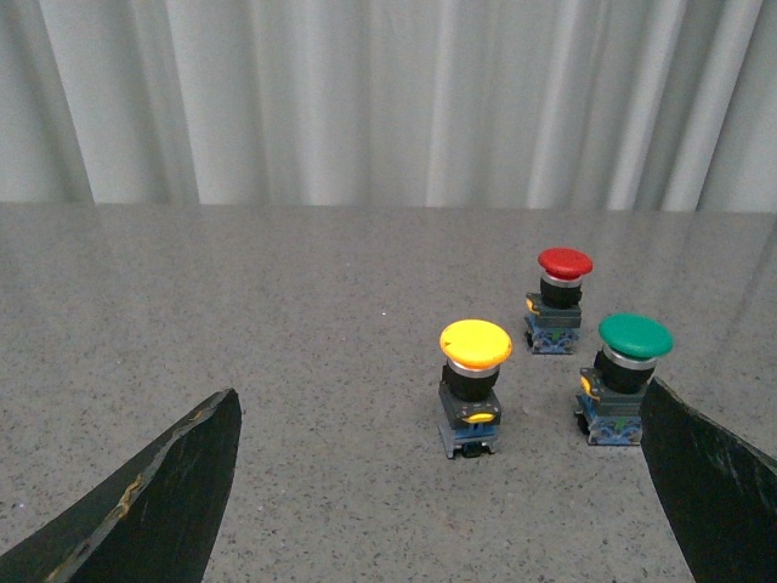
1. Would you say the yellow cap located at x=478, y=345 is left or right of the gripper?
Right
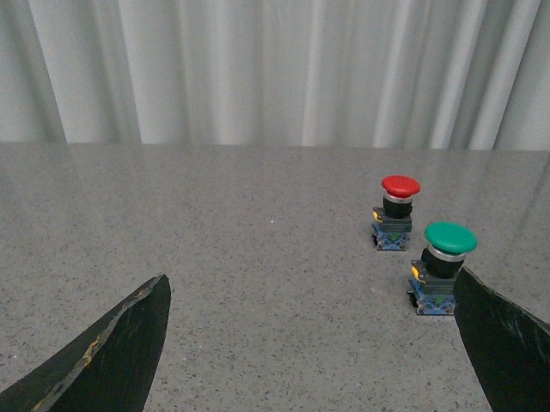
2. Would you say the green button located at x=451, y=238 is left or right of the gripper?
Right
